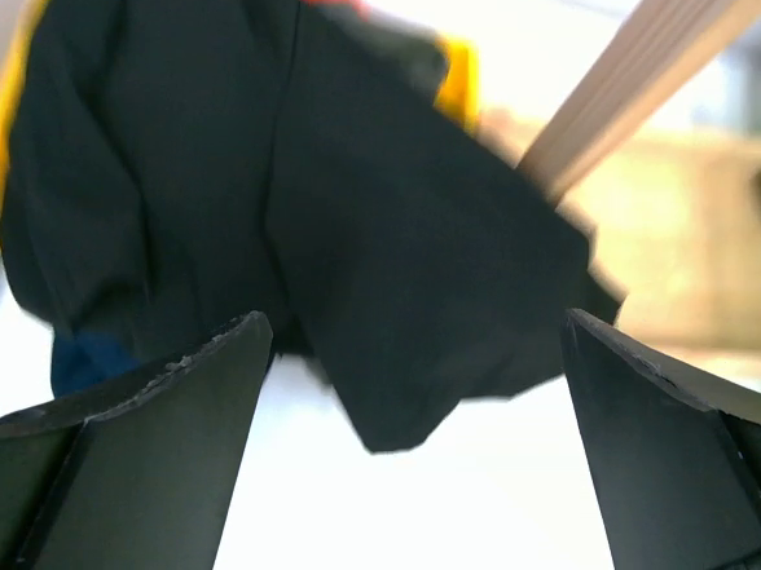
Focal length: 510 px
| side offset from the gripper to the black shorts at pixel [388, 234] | 1.2 cm left |
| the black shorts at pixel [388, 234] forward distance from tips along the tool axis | 12.1 cm |
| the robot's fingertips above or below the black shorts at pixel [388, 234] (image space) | below |
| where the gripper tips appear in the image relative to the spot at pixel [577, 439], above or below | above |
